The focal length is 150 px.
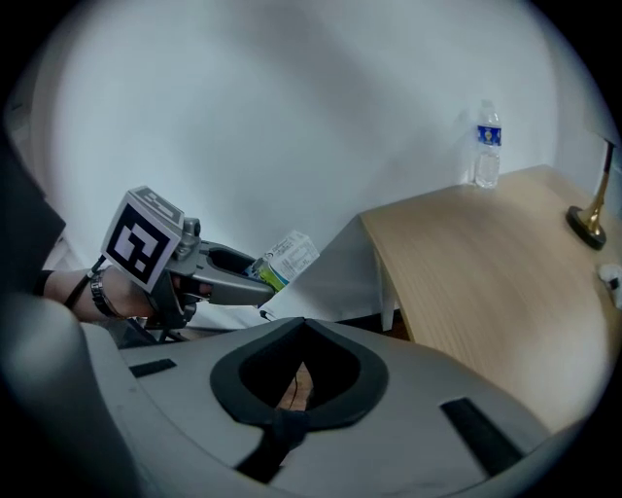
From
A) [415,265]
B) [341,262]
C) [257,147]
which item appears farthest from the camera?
[341,262]

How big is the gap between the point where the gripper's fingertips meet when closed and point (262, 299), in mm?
75

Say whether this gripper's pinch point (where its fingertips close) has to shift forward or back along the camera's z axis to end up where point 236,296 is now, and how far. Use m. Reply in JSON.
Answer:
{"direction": "forward", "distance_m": 0.039}

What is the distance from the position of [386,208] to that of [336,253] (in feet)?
0.65

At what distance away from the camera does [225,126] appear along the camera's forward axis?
0.799 ft

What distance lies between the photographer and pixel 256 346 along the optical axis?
0.07 m

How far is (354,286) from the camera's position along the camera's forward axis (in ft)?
1.85

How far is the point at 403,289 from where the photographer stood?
177 millimetres

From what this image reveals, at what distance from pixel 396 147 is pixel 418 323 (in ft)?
1.11

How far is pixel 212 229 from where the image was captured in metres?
0.42

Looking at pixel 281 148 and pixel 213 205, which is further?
pixel 213 205

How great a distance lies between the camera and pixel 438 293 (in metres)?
0.15

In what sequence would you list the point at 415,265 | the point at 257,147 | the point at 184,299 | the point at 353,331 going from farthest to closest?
the point at 257,147
the point at 415,265
the point at 184,299
the point at 353,331

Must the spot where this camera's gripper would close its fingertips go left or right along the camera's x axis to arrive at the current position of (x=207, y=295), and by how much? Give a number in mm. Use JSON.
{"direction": "left", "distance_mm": 100}

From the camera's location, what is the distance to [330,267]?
49.9 centimetres

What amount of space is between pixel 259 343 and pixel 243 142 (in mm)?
369

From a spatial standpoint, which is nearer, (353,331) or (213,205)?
(353,331)

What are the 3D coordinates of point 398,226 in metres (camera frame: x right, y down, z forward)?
(0.181, -0.043, 0.268)

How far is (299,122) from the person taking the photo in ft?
0.80

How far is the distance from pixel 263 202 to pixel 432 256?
37.8 cm

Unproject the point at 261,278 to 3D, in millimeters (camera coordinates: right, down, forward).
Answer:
(-61, 40, 180)

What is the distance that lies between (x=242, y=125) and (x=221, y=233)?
12.43 inches

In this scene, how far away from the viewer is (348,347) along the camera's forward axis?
0.07 m

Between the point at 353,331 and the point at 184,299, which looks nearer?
the point at 353,331

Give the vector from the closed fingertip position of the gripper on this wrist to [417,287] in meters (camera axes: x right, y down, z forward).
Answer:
(0.154, 0.001, 0.063)

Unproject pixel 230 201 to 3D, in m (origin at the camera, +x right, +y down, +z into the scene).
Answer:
(-0.212, -0.124, 0.359)

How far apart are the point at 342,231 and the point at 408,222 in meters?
0.18
